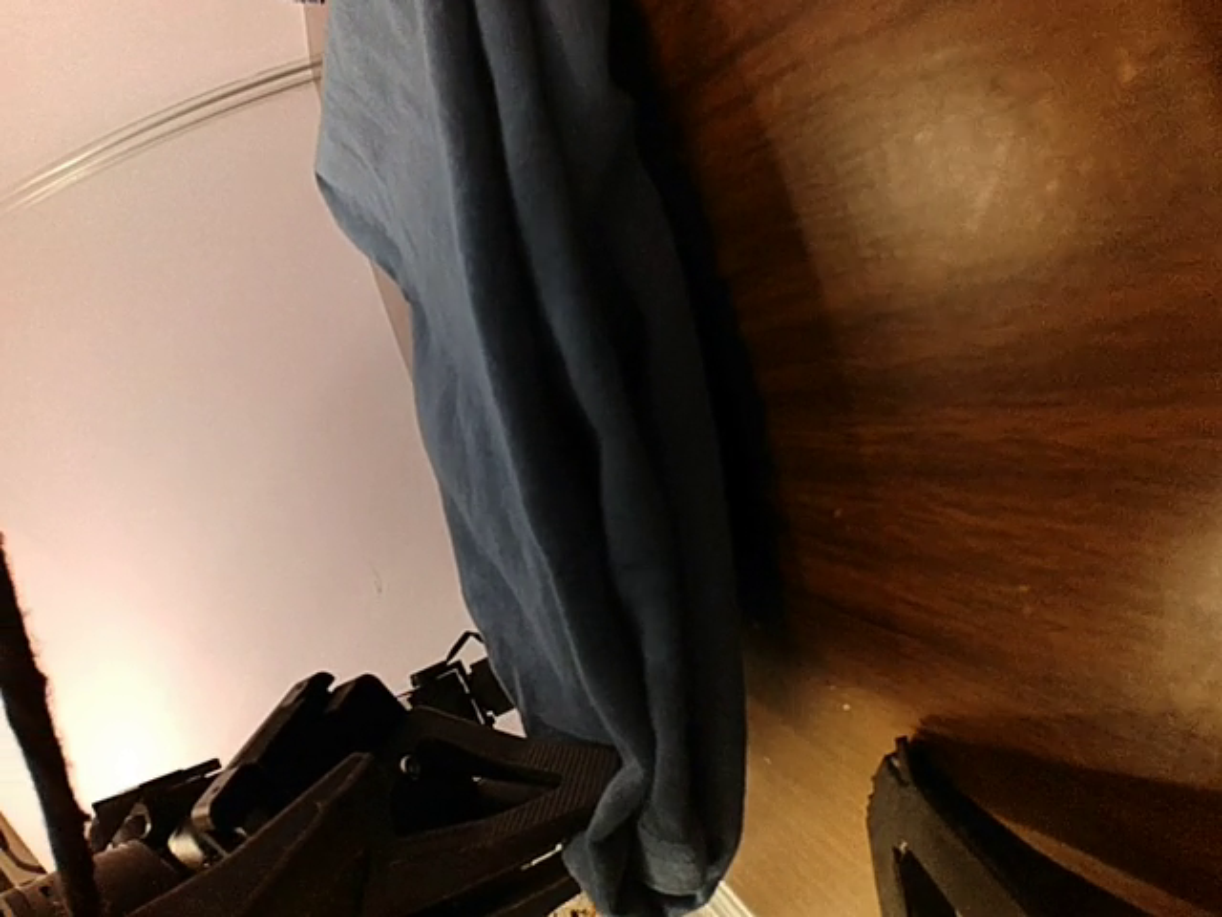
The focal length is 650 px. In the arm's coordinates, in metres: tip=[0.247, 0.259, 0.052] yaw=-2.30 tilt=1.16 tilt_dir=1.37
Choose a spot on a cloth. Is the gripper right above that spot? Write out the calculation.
Cloth: pixel (482, 170)
Going straight down, the gripper lands at: (724, 752)
Gap right in the image ≈ -0.066 m
Gap up in the image ≈ 0.069 m
Image right, in the arm's axes = (cos(yaw), sin(yaw)) = (cos(-2.30), sin(-2.30)) = (-0.666, -0.746)
Image up, in the arm's axes = (-sin(yaw), cos(yaw)) = (0.746, -0.666)
Move = gap right · image right + gap up · image up = -0.066 · (-0.666, -0.746) + 0.069 · (0.746, -0.666) = (0.095, 0.003) m
Target = tip + move = (0.247, 0.259) + (0.095, 0.003) = (0.342, 0.262) m
Length of the move = √(0.095² + 0.003²) = 0.095 m
Lined up (within 0.02 m)? 0.095 ≥ 0.02, so no
